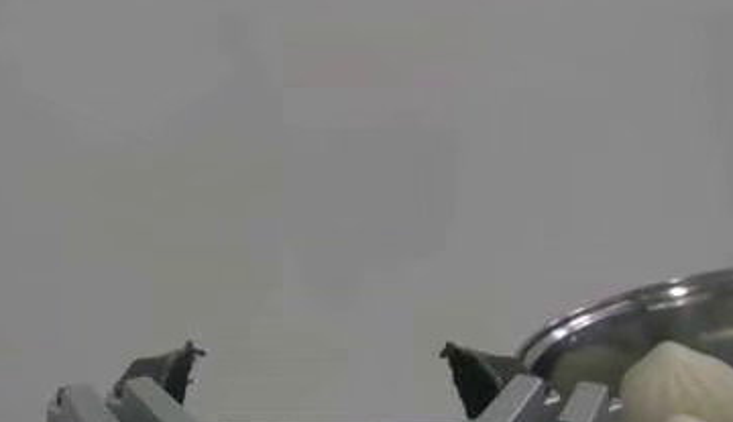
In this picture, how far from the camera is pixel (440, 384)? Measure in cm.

roughly 72.1 cm

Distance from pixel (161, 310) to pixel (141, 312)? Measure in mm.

roughly 21 mm

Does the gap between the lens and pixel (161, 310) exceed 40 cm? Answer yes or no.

yes

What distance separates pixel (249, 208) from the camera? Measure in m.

roughly 0.665 m

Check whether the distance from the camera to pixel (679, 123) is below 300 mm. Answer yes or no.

no

